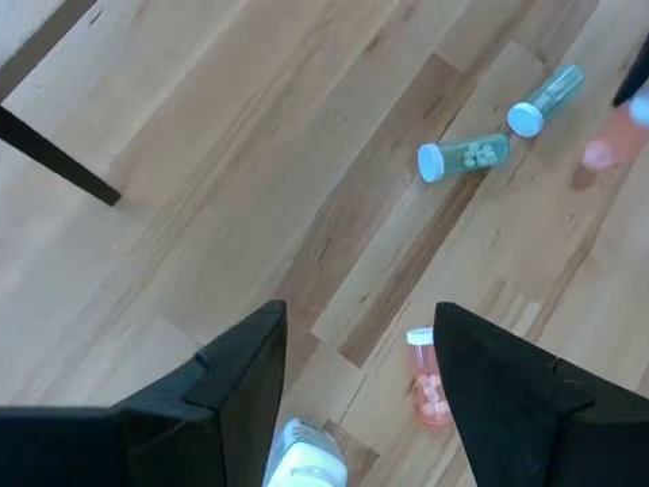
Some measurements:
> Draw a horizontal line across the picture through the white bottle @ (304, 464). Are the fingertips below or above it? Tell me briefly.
The fingertips appear above the white bottle @ (304, 464) in the picture.
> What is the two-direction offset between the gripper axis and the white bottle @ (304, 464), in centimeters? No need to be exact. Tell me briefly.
Move 2 cm left and 13 cm down.
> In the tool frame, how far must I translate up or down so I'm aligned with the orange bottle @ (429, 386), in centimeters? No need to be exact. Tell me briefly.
You'd move 14 cm down.
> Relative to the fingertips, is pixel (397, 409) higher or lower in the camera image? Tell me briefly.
Pixel (397, 409) is lower in the camera image.
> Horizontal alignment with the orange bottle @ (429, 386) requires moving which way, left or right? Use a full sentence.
Relative to the gripper, the orange bottle @ (429, 386) is on the right.
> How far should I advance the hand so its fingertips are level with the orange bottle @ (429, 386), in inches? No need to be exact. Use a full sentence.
The gripper's remaining advance to be level with the orange bottle @ (429, 386) is 6 in.
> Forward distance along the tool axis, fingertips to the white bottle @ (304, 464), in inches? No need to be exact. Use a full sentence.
Along the tool axis, the white bottle @ (304, 464) sits beyond the tool tip by 3 in.
